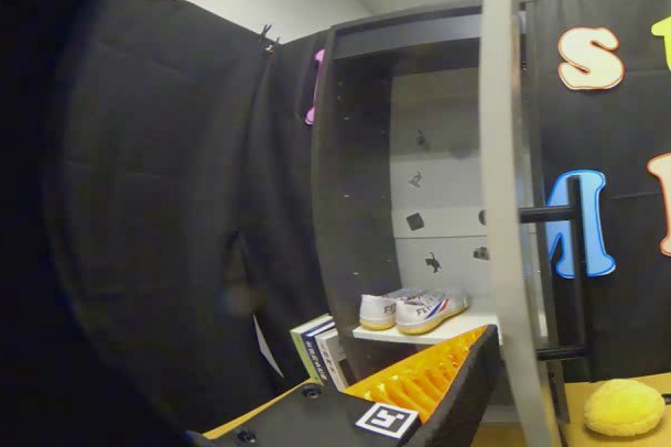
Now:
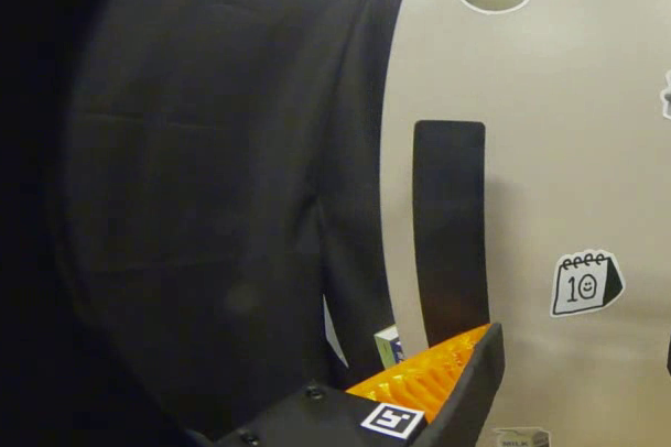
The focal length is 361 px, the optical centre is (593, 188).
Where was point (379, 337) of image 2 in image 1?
[288, 330]
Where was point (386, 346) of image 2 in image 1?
[293, 336]
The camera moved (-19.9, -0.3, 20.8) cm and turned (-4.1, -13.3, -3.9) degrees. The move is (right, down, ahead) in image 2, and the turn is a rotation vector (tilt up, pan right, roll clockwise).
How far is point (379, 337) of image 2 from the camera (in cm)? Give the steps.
Match in image 1: (288, 330)
Lens distortion: too large to triangulate
Depth by eye ≈ 44.0 cm
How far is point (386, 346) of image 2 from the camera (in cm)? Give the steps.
Match in image 1: (293, 336)
Lens distortion: too large to triangulate
Depth by eye ≈ 43.5 cm
